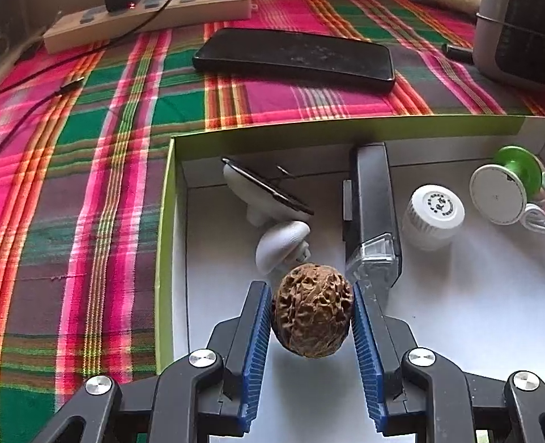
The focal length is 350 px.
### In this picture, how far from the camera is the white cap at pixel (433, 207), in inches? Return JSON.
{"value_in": 5.7}

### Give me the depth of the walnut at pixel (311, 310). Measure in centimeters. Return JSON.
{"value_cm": 10.7}

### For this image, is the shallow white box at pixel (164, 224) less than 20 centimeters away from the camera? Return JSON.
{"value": true}

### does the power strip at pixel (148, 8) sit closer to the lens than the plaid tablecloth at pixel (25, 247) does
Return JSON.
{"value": false}

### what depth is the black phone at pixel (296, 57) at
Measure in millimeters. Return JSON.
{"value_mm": 250}

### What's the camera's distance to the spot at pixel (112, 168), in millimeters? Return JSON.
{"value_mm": 192}

